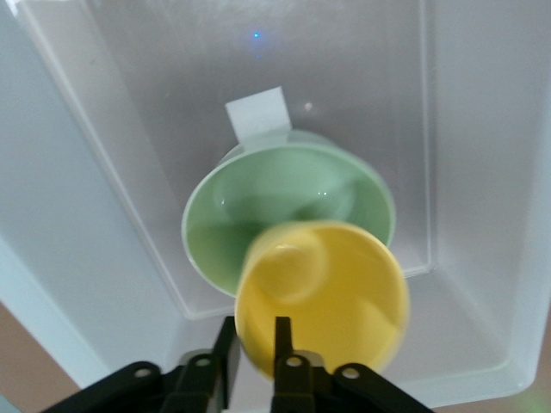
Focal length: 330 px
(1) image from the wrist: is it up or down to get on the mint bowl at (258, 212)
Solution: up
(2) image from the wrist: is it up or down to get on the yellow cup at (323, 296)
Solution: up
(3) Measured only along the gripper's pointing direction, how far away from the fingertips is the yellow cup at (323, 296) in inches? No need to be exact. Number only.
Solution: 1
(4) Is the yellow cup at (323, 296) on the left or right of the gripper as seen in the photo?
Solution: right
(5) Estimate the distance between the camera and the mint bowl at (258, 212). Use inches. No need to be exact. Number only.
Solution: 9
